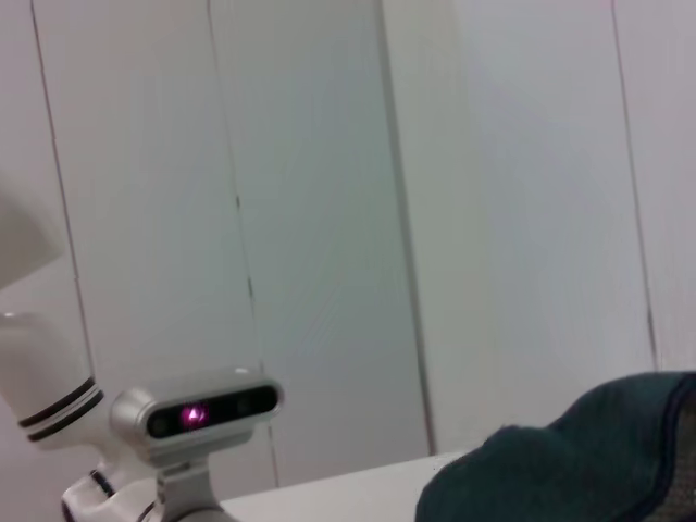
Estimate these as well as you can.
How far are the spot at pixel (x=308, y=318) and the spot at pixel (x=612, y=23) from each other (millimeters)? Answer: 825 millimeters
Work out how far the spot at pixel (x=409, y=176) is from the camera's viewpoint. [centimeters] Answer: 125.3 centimeters
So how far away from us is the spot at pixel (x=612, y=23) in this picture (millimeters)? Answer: 655 millimeters
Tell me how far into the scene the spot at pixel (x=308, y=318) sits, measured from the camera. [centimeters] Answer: 131.8 centimeters
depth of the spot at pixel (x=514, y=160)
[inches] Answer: 34.6 inches
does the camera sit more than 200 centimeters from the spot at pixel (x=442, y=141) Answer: nope
